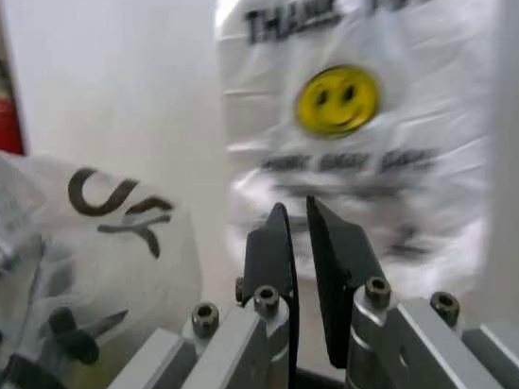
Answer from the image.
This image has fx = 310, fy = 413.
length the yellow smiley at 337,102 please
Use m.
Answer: 0.103
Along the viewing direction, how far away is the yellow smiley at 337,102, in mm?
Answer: 377
